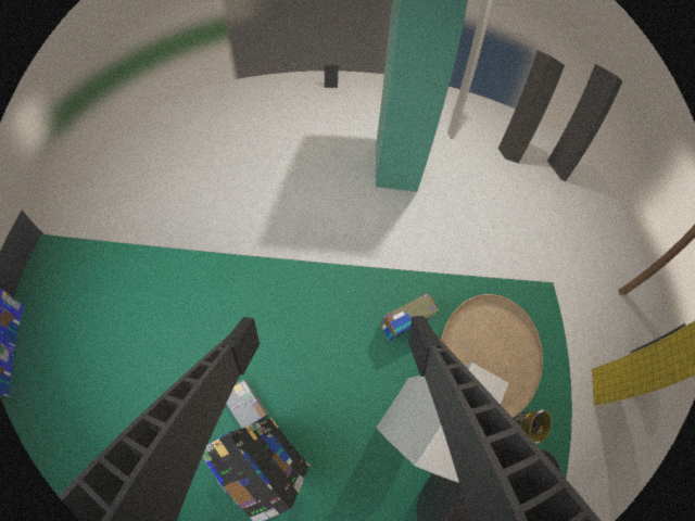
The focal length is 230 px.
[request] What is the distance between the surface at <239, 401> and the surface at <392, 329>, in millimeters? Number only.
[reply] 217
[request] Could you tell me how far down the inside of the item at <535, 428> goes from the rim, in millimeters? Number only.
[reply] 43
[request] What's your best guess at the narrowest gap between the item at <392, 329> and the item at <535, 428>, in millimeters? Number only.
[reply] 219
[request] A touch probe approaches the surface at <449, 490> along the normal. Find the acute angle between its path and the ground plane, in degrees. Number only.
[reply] 2
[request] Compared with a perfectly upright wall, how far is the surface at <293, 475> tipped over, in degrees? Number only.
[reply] 0
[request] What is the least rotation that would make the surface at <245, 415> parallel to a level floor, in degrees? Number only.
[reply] 0
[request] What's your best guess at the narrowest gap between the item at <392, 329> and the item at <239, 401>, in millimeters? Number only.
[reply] 188
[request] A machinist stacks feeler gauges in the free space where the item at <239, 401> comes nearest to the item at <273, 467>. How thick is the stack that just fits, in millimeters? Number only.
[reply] 5
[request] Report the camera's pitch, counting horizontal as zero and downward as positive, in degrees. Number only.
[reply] 59
